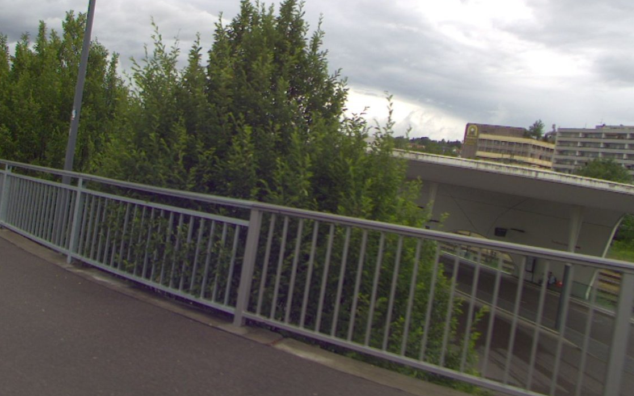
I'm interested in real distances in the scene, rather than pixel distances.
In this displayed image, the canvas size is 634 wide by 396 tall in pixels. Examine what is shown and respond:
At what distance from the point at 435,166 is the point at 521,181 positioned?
10.6 feet

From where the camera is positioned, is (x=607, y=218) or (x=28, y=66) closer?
(x=28, y=66)

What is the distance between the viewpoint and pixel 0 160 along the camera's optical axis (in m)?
8.42

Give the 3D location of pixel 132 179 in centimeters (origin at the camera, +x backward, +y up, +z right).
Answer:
(-551, 17, -188)

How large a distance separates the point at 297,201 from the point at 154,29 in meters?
2.38

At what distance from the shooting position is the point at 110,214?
5.80 m

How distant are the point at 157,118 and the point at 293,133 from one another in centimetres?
140

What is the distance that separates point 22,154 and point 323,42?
555 cm

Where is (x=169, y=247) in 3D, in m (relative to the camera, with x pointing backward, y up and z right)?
(-4.97, -0.43, -1.33)

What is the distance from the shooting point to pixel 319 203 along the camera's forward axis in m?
5.50

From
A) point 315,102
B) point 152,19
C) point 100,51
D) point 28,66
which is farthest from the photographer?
point 100,51

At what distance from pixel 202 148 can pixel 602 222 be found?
145ft

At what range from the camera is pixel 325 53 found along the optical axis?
22.6ft

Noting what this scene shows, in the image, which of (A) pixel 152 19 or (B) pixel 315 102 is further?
(B) pixel 315 102

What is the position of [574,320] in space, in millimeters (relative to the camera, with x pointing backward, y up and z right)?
(-36964, -7002, 15210)

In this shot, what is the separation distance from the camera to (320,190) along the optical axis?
544 centimetres

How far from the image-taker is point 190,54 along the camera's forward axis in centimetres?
576

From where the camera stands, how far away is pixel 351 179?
17.7ft

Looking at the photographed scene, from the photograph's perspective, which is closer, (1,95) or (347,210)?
(347,210)

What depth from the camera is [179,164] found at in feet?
16.6

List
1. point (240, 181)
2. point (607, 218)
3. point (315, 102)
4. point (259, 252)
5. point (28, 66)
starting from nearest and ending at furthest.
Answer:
point (259, 252), point (240, 181), point (315, 102), point (28, 66), point (607, 218)

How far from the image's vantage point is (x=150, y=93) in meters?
5.64

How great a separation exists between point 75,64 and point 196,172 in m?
5.58
